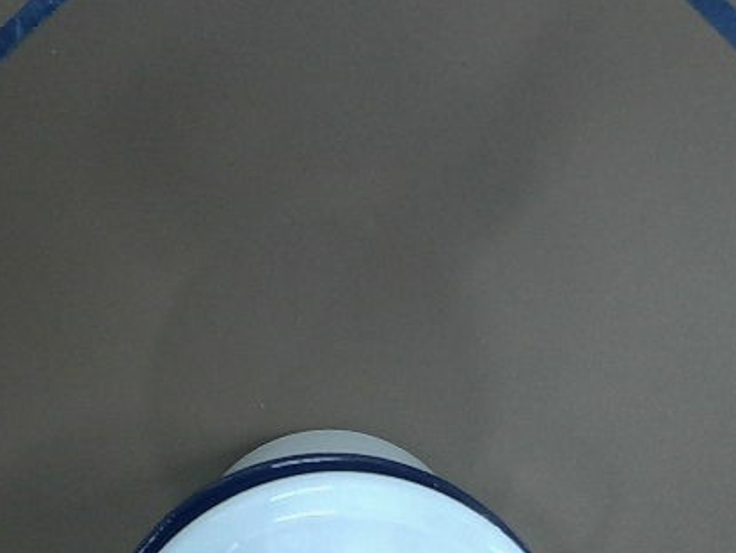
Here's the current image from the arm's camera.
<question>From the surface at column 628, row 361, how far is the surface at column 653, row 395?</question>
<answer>14 mm.</answer>
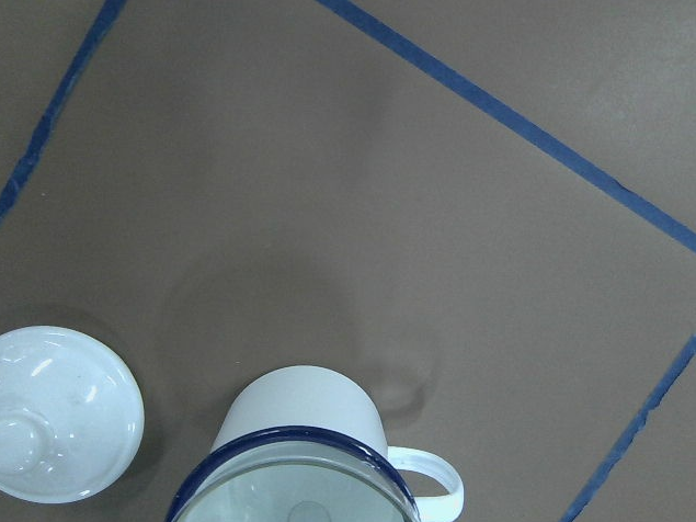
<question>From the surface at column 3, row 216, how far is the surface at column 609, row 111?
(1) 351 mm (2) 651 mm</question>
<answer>1</answer>
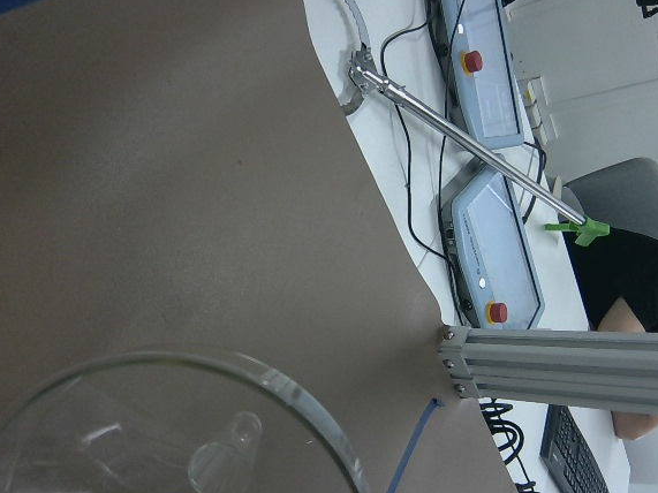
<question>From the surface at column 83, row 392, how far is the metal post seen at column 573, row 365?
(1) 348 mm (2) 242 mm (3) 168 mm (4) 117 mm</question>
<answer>1</answer>
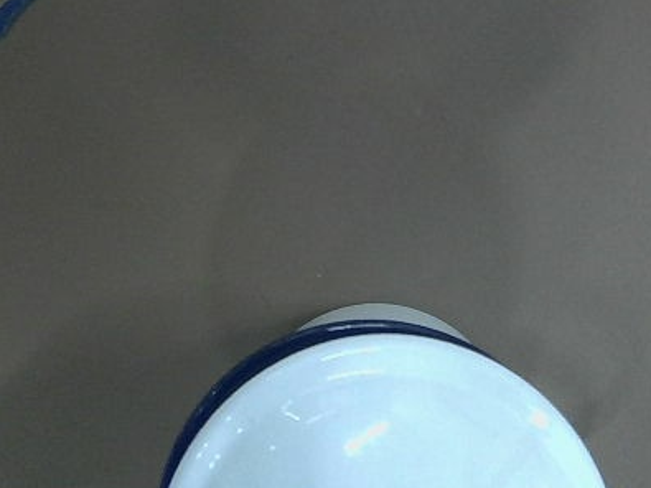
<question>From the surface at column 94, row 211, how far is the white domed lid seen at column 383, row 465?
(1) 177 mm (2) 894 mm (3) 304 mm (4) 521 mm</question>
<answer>1</answer>
